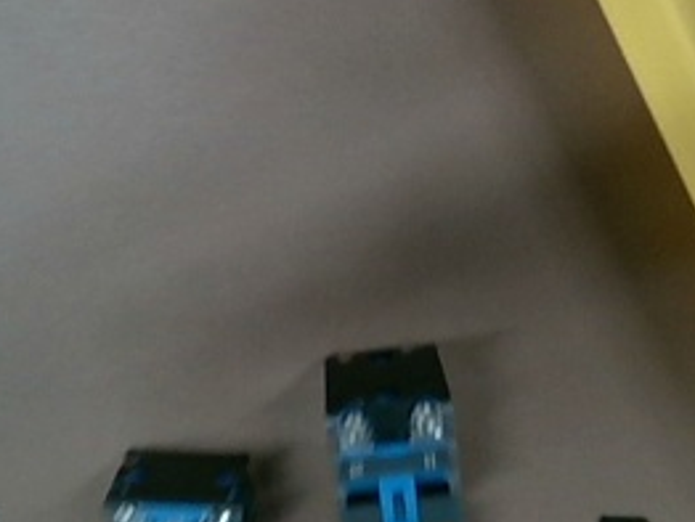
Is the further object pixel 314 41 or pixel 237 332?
pixel 237 332

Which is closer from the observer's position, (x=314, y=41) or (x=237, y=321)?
(x=314, y=41)

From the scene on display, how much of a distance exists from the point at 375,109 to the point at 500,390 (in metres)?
0.082

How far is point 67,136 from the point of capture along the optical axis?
25.0cm

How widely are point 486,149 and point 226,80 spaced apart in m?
0.066

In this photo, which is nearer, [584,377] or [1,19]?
[1,19]

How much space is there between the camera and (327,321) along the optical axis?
26.6 cm

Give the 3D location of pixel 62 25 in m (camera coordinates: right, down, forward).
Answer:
(-0.068, -0.056, 0.242)

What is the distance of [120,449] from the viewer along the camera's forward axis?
275mm

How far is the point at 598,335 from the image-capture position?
0.269 meters

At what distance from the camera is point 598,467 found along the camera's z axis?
0.919 ft

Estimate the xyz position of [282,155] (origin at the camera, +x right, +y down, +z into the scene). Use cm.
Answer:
(-1.6, -2.6, 25.3)

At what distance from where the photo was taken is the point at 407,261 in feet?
0.858

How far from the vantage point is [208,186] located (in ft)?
0.836

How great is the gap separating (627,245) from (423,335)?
0.057 metres

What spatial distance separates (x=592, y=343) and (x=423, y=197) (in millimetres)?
60

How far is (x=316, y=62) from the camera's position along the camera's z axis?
24.6 centimetres

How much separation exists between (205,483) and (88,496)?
0.039 m

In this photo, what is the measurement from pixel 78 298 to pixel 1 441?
0.045 metres

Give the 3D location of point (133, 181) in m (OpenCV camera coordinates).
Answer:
(-0.052, -0.020, 0.254)

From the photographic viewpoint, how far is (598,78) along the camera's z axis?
0.248 m
